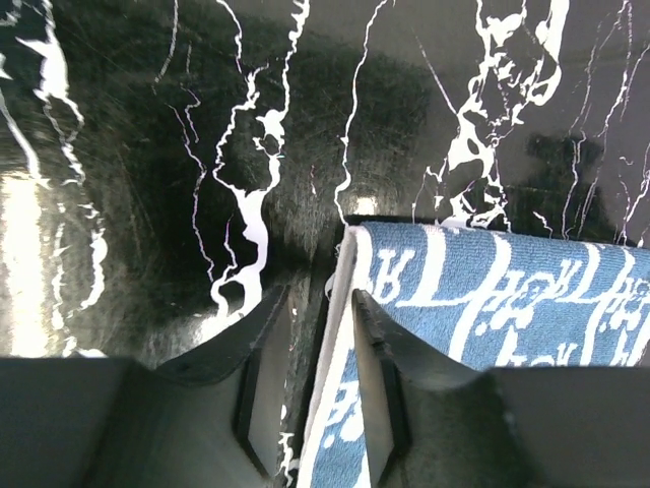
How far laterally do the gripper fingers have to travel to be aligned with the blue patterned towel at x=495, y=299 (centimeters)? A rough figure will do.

right 8 centimeters

